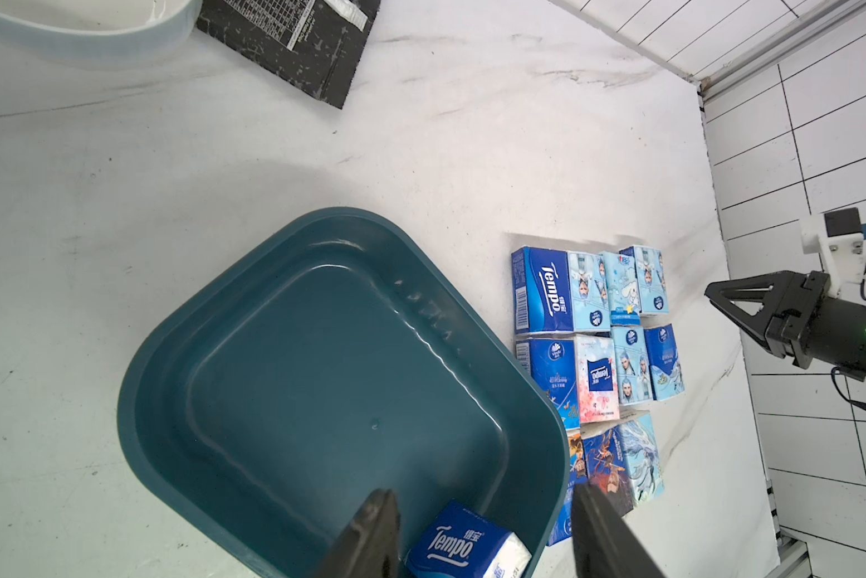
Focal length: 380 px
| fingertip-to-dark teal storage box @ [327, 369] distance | 18.6cm |
